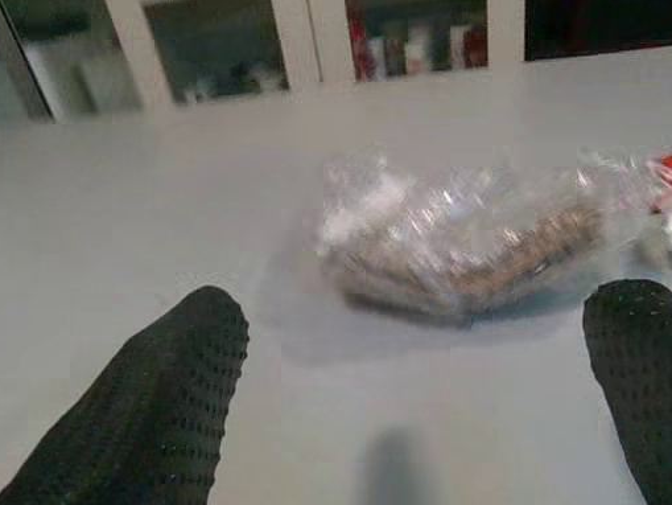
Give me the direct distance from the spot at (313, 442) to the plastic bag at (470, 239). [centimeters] 8.7 cm
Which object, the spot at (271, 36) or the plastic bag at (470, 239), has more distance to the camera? the spot at (271, 36)
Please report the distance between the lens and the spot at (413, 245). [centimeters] 19.0 cm
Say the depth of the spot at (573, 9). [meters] 0.897 m
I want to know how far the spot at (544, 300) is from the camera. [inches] 8.1 in
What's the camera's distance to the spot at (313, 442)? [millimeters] 166 mm
